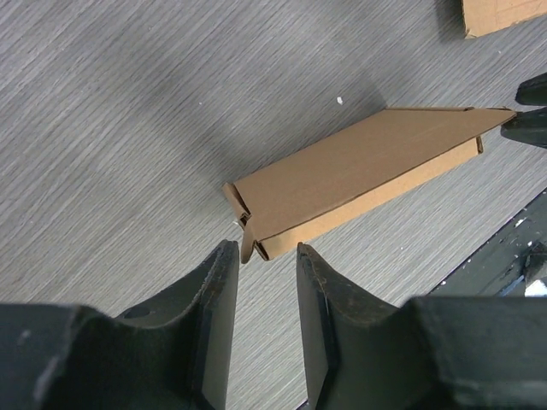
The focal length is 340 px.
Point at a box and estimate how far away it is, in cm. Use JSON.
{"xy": [297, 198], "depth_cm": 16.1}
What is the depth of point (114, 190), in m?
0.219
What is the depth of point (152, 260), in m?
0.237
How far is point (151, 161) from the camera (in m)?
0.219
